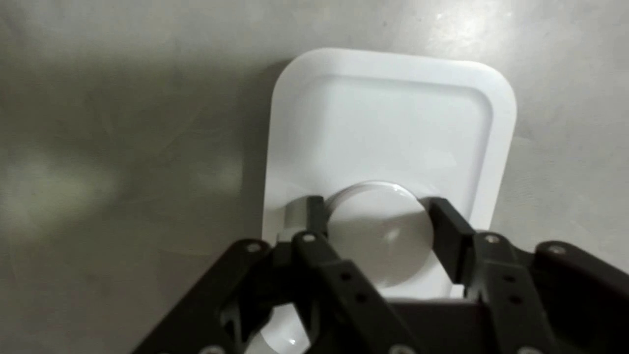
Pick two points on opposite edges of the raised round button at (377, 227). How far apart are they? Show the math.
Actual size ≈ 5.4 cm
Edges: (347, 187), (414, 274)
Size in the image = sqrt((414 - 347)^2 + (274 - 187)^2) = 110 px
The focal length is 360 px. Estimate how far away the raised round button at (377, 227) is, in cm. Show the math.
Distance from the camera = focal length * actual size / size in the image = 360 * 5.4 / 110 = 17.7 cm
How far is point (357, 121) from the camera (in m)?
0.176
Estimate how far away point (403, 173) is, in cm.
18.1
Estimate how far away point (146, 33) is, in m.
0.176
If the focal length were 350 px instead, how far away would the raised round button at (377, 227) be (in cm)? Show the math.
Distance from the camera = focal length * actual size / size in the image = 350 * 5.4 / 110 = 17.2 cm
